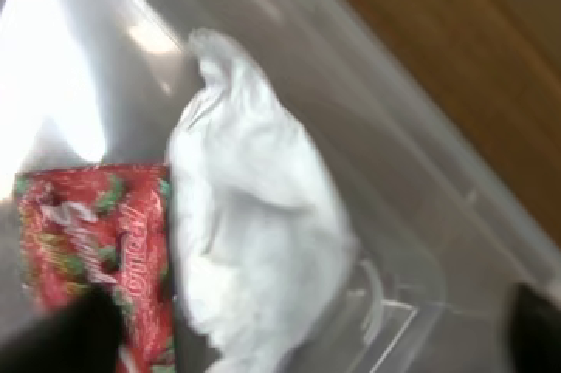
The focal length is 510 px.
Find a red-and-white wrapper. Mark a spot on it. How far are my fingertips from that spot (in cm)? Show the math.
Where the fingertips would meet: at (311, 311), depth ≈ 9.5 cm
Red-and-white wrapper: at (96, 259), depth ≈ 18.9 cm
Ahead = object depth - fingertip depth = 18.9 - 9.5 = 9.4 cm
Right of the fingertips ≈ -8.2 cm
Down from the fingertips ≈ 1.4 cm
Total distance = sqrt(ahead^2 + right^2 + down^2) = sqrt(9.4^2 + (-8.2)^2 + 1.4^2) = 12.6 cm
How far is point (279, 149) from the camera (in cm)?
19.8
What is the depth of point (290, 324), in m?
0.207
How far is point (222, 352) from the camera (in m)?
0.199
